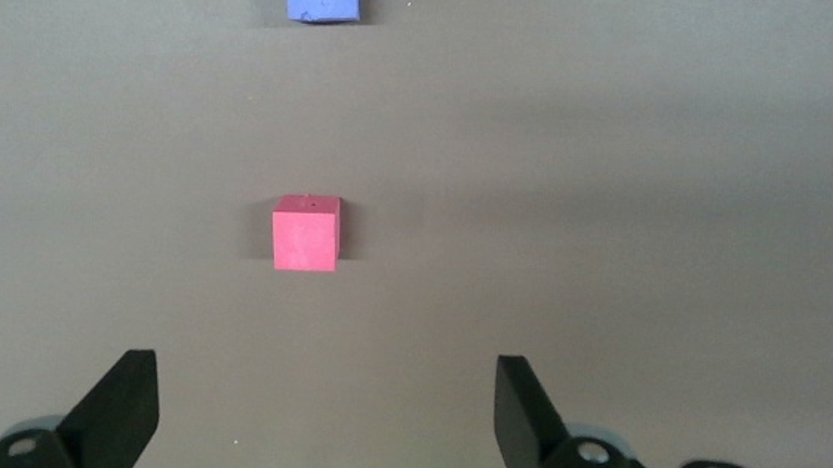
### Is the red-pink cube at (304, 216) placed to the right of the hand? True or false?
False.

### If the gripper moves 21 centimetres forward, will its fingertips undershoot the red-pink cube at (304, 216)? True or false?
True.

